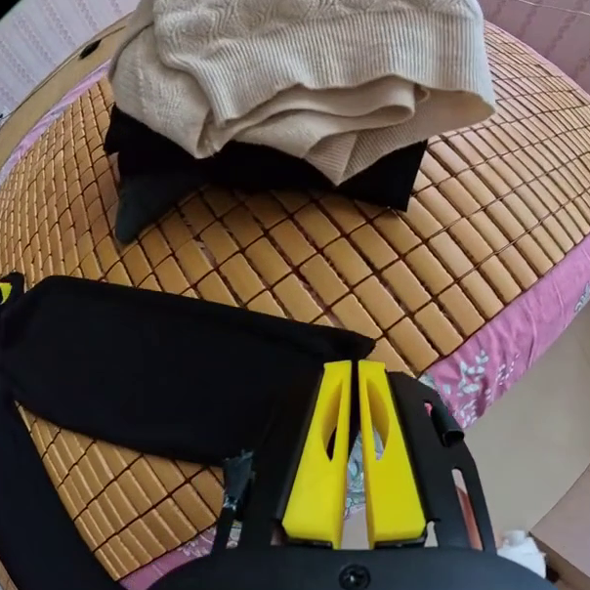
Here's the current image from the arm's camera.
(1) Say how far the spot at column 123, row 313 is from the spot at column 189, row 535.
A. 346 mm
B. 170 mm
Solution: B
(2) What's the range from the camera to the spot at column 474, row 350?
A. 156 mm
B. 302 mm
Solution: A
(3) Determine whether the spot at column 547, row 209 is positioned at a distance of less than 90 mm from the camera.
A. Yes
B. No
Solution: B
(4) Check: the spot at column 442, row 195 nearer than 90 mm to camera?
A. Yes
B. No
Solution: B
